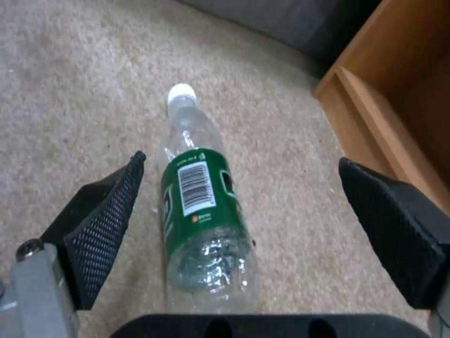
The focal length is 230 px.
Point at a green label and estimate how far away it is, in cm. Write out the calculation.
Pixel: (199, 200)
Endpoints: (180, 154), (203, 230)
Size in pixels = √((203 − 180)² + (230 − 154)²) = 79 px
Actual size ≈ 5.3 cm
Depth = focal length × actual size / size in pixels = 230 × 5.3 / 79 = 15.4 cm
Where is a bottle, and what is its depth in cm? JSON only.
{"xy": [211, 271], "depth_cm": 14.3}
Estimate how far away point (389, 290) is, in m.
0.314
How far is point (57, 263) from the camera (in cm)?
6.6
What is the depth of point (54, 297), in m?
0.057
